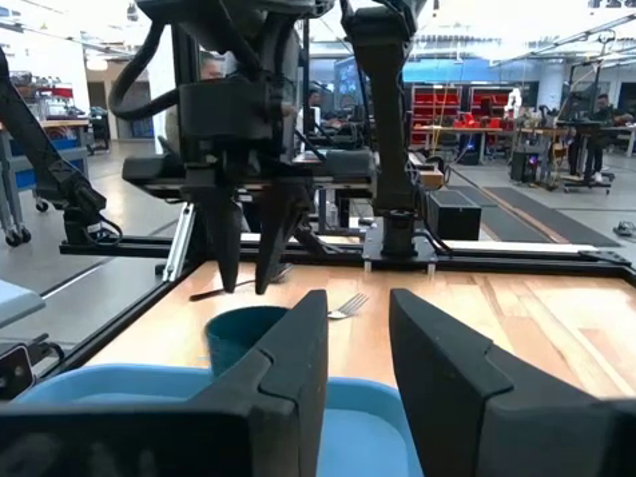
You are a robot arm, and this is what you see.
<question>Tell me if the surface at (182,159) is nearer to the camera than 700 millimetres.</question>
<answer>Yes</answer>
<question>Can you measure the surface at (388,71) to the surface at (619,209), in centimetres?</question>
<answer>424.0 centimetres</answer>
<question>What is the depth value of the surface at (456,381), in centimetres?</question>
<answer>6.7 centimetres</answer>
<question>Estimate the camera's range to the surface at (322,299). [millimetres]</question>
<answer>98 millimetres</answer>
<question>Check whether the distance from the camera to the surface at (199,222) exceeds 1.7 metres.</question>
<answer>No</answer>
